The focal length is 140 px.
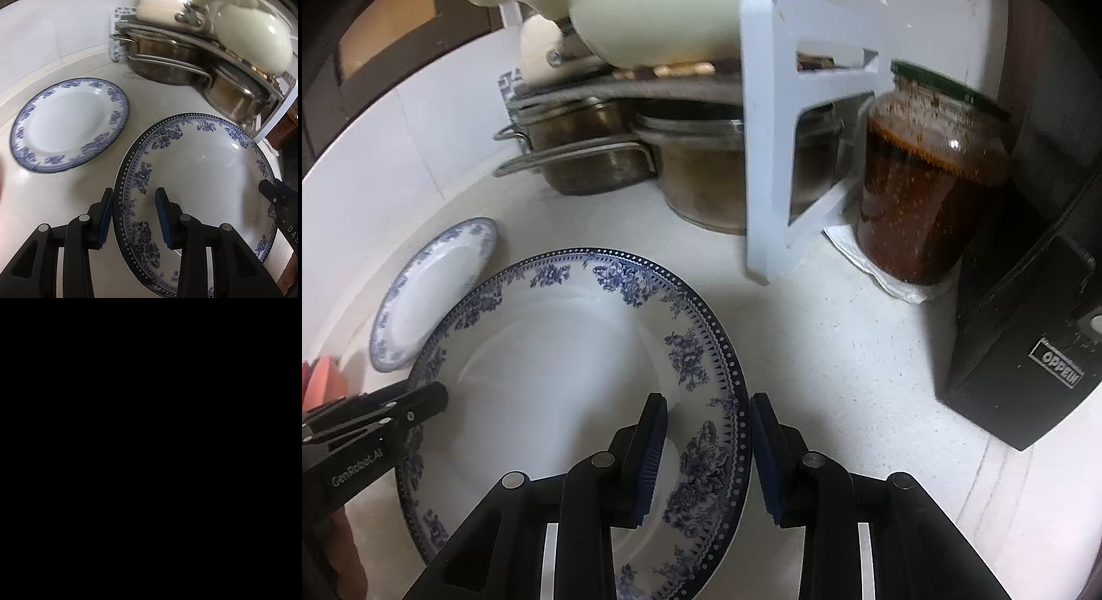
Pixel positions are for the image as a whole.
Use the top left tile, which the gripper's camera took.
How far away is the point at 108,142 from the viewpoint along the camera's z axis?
171mm

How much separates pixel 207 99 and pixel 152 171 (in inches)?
9.16

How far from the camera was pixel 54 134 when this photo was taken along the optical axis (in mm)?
180

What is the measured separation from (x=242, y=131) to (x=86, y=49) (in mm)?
362

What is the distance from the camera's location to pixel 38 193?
13.0cm

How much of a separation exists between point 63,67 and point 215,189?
0.361 metres

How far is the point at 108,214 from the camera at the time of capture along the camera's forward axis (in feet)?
0.290

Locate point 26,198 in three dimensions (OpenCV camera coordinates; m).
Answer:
(-0.157, 0.062, 0.122)

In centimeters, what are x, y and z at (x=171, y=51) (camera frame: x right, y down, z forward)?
(4.8, -18.8, 22.2)

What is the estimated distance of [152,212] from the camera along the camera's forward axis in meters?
0.110

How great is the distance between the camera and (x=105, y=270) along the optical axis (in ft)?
0.328

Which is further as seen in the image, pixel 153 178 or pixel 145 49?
pixel 145 49

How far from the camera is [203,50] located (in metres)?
0.215

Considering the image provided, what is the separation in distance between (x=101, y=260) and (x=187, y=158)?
148mm

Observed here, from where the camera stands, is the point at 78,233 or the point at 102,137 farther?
the point at 102,137

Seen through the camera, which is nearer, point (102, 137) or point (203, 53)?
point (102, 137)

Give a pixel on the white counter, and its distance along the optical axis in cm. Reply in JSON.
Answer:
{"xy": [28, 199], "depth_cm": 12.2}

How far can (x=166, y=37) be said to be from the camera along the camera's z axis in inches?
7.85
